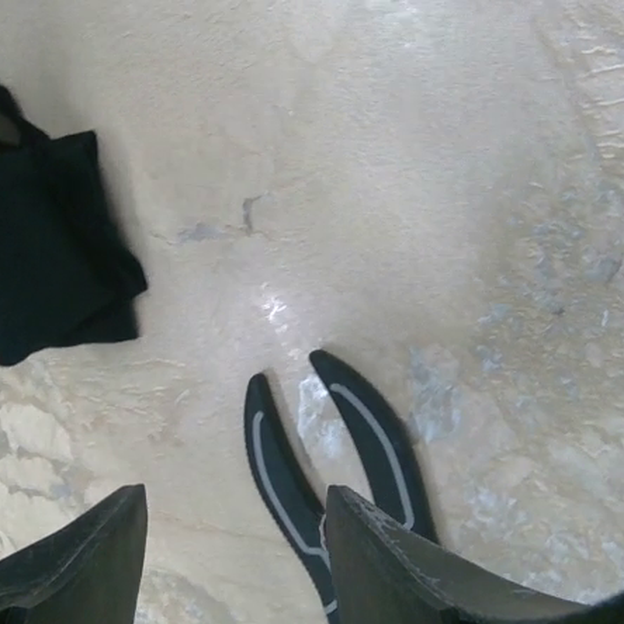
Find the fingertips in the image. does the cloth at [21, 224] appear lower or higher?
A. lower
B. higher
B.
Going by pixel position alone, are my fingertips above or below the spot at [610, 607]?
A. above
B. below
A.
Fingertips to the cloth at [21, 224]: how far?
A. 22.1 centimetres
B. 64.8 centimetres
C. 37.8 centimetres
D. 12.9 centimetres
D.
